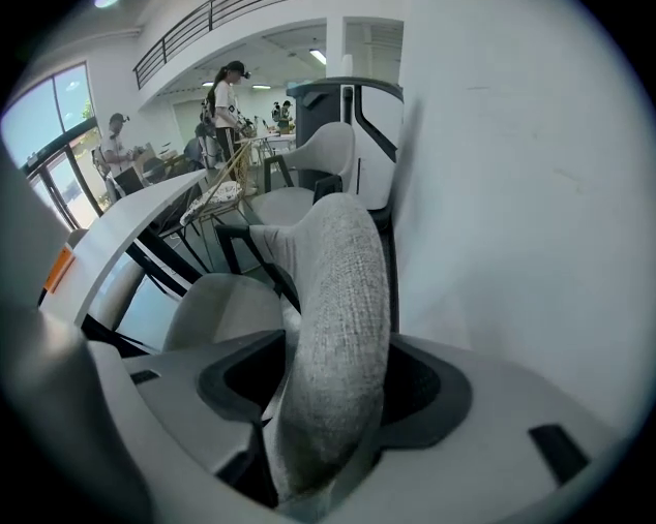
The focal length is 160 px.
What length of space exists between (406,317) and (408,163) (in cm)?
99.8

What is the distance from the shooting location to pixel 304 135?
0.793 meters

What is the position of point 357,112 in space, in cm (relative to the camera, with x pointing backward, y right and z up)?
(-63.0, 15.7, 80.8)

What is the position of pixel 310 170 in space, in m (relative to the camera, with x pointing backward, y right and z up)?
(-0.881, -0.108, 0.574)

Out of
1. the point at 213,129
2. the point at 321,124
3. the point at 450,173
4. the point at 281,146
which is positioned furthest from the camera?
the point at 281,146

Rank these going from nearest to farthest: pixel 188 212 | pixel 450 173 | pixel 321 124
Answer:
pixel 450 173
pixel 188 212
pixel 321 124

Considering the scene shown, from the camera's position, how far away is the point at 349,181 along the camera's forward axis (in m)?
0.623

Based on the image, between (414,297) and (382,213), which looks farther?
(382,213)

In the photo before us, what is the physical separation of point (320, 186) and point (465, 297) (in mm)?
563

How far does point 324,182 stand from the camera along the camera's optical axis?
526 mm

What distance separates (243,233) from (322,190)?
0.324 m

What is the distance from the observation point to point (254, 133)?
1301 millimetres

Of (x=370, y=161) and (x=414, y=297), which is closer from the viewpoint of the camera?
(x=414, y=297)

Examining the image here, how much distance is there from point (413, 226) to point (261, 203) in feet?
2.684

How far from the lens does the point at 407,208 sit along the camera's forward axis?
2.893 feet

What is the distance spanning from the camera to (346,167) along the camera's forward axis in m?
0.584

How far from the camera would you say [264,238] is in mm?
260

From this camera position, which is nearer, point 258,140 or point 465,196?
point 465,196

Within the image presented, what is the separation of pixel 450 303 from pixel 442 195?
1.277 feet

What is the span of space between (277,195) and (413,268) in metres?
0.810

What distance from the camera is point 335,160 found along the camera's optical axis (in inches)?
27.97

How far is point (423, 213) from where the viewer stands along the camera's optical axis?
64.0 centimetres

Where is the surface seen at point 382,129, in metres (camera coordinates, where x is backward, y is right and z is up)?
(-0.697, 0.310, 0.756)
